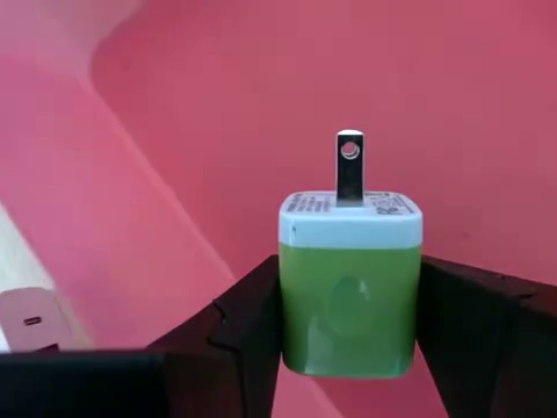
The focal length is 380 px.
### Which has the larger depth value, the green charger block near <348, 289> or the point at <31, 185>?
The point at <31, 185>.

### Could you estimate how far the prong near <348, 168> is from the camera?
9.0 cm.

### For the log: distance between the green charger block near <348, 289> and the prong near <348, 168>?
2.9 cm.

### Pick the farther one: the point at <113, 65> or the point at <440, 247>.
The point at <113, 65>.

